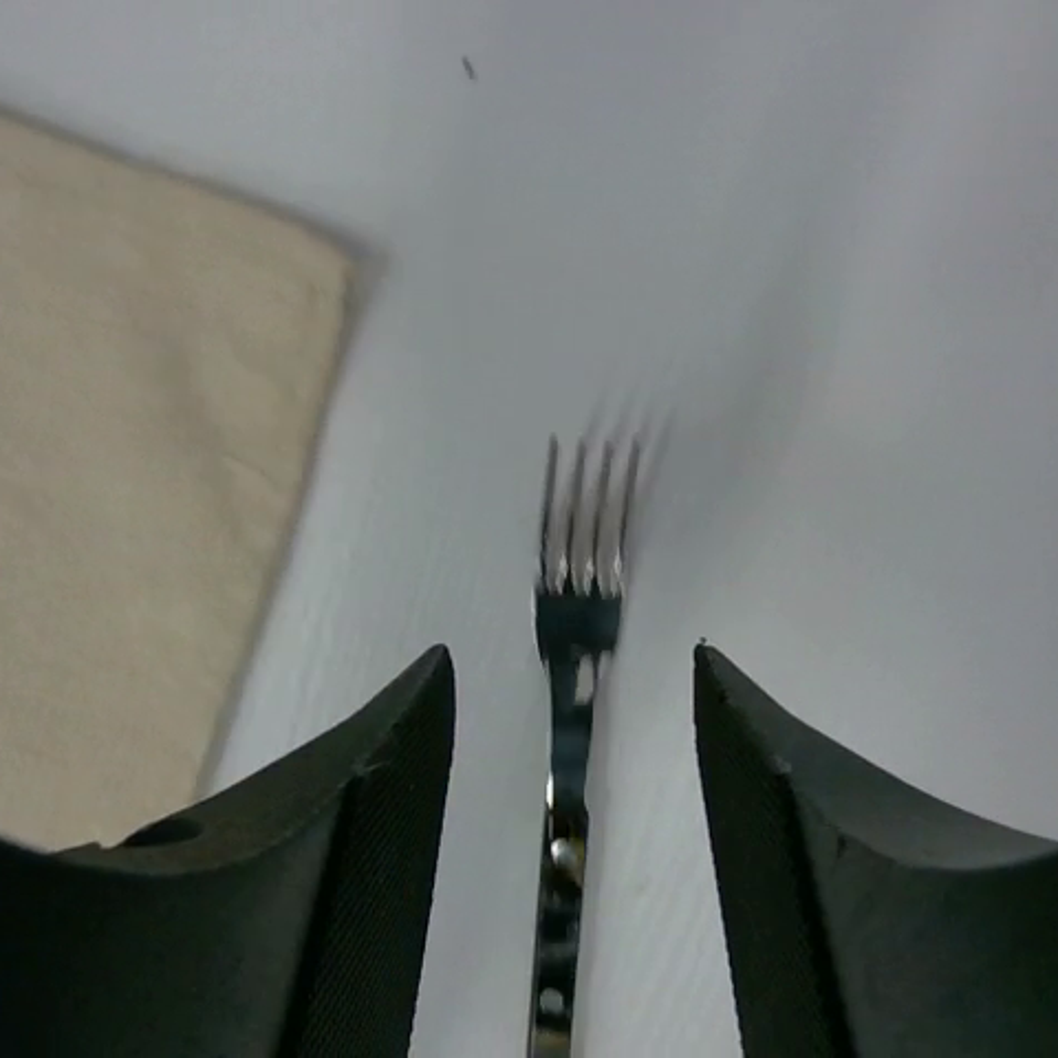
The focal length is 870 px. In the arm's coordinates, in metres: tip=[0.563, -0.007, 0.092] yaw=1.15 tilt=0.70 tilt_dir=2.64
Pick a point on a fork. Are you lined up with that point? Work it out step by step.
Fork: pixel (587, 527)
Where the gripper would land if lowered vertically: (551, 558)
Offset right in the image ≈ 0.009 m
Offset up in the image ≈ 0.009 m
Image right, in the arm's axes = (cos(yaw), sin(yaw)) = (cos(1.15), sin(1.15)) = (0.408, 0.913)
Image up, in the arm's axes = (-sin(yaw), cos(yaw)) = (-0.913, 0.408)
Move = offset right * image right + offset up * image up = 0.009 * (0.408, 0.913) + 0.009 * (-0.913, 0.408) = (-0.005, 0.012) m
Target = tip + move = (0.563, -0.007) + (-0.005, 0.012) = (0.558, 0.005) m
Distance to move = sqrt((-0.005)^2 + 0.012^2) = 0.013 m
Lined up (within 0.02 m)? 0.013 < 0.02, so yes
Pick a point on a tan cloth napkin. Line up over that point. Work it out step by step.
Tan cloth napkin: pixel (111, 340)
Where the gripper would land if lowered vertically: (551, 558)
Offset right in the image ≈ -0.110 m
Offset up in the image ≈ 0.058 m
Image right, in the arm's axes = (cos(yaw), sin(yaw)) = (cos(1.15), sin(1.15)) = (0.408, 0.913)
Image up, in the arm's axes = (-sin(yaw), cos(yaw)) = (-0.913, 0.408)
Move = offset right * image right + offset up * image up = -0.110 * (0.408, 0.913) + 0.058 * (-0.913, 0.408) = (-0.098, -0.077) m
Target = tip + move = (0.563, -0.007) + (-0.098, -0.077) = (0.465, -0.084) m
Distance to move = sqrt((-0.098)^2 + (-0.077)^2) = 0.125 m
Lined up to begin with (within 0.02 m)? 0.125 >= 0.02, so no
